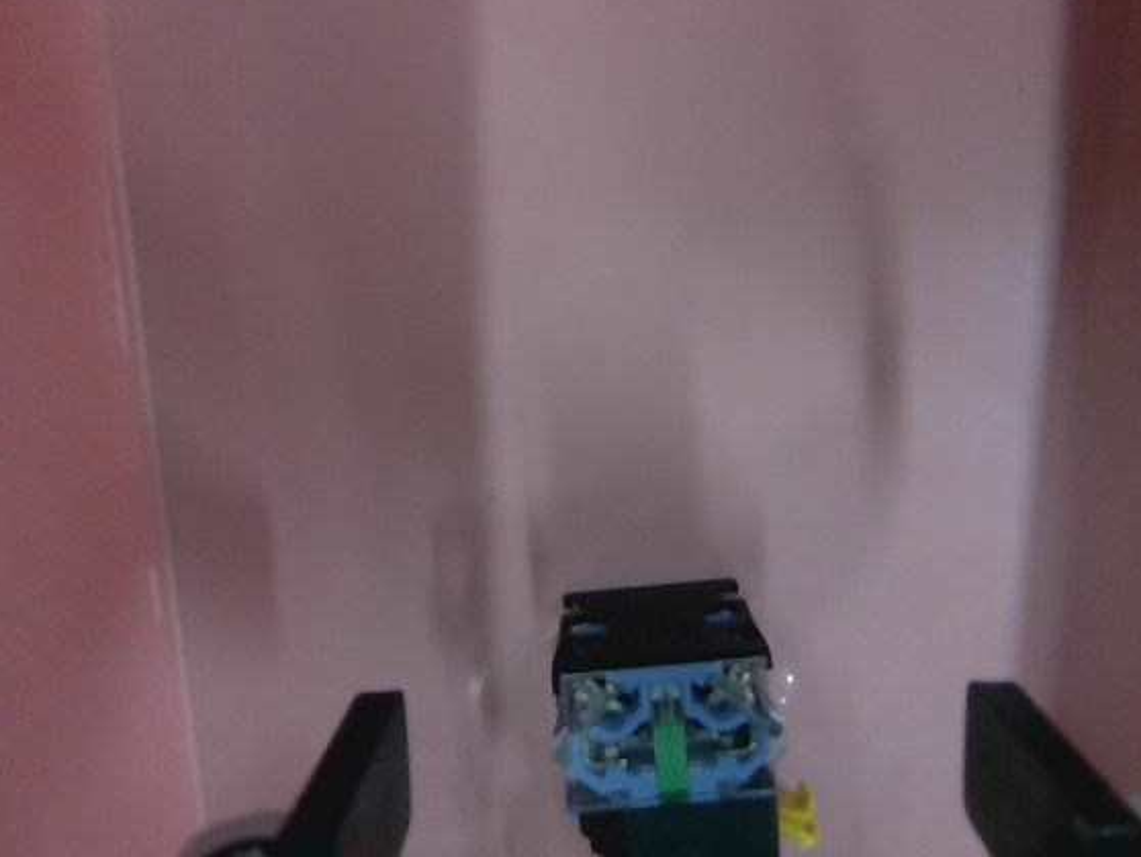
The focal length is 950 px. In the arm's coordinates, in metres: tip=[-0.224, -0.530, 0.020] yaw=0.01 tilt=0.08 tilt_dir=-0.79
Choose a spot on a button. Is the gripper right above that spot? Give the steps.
Button: at (665, 735)
Where the gripper would land: (679, 711)
Error right in the image: about -0.003 m
Error up in the image: about 0.002 m
Image right, in the arm's axes = (cos(yaw), sin(yaw)) = (cos(0.01), sin(0.01)) = (1.000, 0.010)
Image up, in the arm's axes = (-sin(yaw), cos(yaw)) = (-0.010, 1.000)
Move = error right * image right + error up * image up = -0.003 * (1.000, 0.010) + 0.002 * (-0.010, 1.000) = (-0.003, 0.002) m
Goal = tip + move = (-0.224, -0.530) + (-0.003, 0.002) = (-0.227, -0.528) m
Distance to move = sqrt((-0.003)^2 + 0.002^2) = 0.004 m
Lined up (within 0.02 m)? 0.004 < 0.02, so yes
